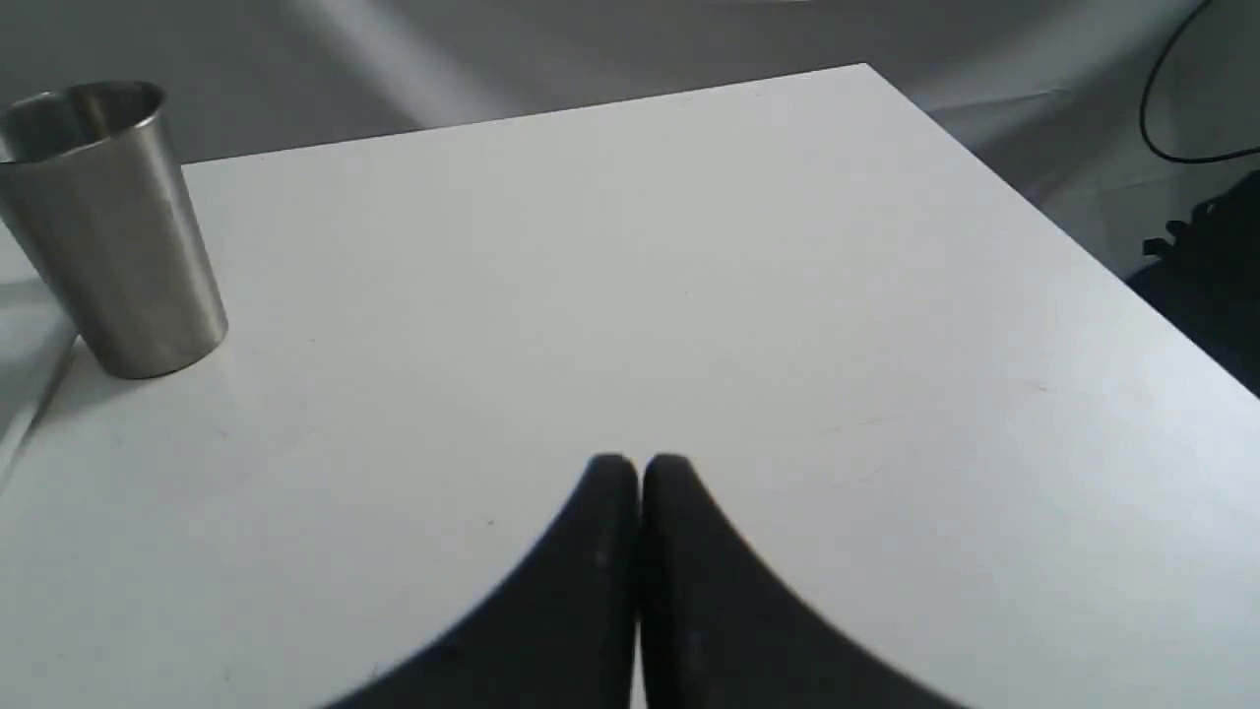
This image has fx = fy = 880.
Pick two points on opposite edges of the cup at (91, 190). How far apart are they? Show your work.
Real size ~ 14.7 cm
Opposite edges: (63, 89), (144, 378)
Size in pixels = sqrt((144 - 63)**2 + (378 - 89)**2) = 300 px
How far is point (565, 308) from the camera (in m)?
0.468
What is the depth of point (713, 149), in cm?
62.4
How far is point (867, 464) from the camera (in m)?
0.361
